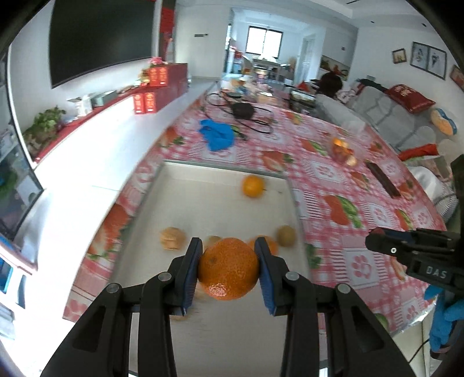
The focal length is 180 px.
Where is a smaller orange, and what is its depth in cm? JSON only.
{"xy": [253, 186], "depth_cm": 26.8}
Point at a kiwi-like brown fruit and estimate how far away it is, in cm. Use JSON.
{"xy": [286, 235], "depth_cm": 21.6}
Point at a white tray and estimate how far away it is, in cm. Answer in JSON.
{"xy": [220, 333], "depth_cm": 14.2}
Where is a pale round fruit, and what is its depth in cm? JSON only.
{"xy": [172, 238], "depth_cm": 19.1}
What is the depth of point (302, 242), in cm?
20.0
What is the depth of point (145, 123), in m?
1.700
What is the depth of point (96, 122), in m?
1.246
